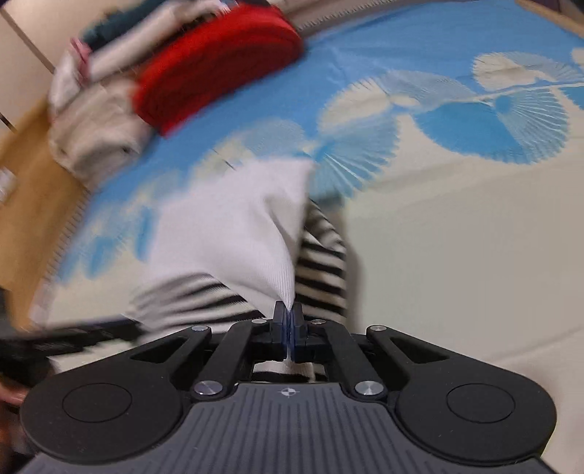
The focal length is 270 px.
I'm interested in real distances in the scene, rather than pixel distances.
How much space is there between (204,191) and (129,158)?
0.849 meters

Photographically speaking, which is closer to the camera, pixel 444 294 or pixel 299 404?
pixel 299 404

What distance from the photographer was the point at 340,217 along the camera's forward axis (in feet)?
1.009

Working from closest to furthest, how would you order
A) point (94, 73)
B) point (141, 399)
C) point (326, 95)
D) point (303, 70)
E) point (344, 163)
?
point (141, 399), point (344, 163), point (326, 95), point (303, 70), point (94, 73)

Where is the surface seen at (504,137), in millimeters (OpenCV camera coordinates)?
(270, -137, 245)

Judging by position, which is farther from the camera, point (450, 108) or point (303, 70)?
point (303, 70)

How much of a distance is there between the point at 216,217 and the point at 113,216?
684mm

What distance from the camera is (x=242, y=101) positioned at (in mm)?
675

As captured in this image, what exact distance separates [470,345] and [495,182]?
0.174 metres

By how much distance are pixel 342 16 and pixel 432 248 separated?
1.078 meters

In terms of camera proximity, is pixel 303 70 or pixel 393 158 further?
pixel 303 70

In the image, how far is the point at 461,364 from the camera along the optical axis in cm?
6.0

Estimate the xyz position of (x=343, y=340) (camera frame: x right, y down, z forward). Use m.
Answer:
(0.017, 0.030, 0.084)

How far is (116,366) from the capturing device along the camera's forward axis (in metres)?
0.057

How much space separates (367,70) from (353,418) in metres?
0.603

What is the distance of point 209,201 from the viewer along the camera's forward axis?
0.257 metres

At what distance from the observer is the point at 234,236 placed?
0.215 metres

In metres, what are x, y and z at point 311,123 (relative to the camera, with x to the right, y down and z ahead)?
(0.037, -0.216, 0.449)

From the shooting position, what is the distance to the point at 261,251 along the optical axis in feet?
0.639

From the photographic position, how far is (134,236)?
561 mm

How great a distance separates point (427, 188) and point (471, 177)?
0.055 m

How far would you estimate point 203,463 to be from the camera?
3.4cm

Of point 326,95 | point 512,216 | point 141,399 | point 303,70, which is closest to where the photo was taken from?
point 141,399
